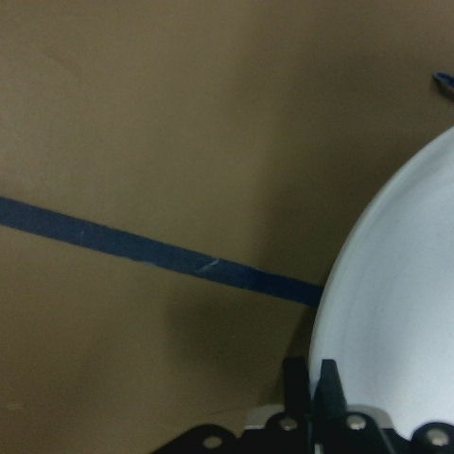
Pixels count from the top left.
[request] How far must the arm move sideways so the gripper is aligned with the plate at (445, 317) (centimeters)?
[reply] Right by 6.8 cm.
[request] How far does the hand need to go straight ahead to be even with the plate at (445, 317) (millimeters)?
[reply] 46 mm.
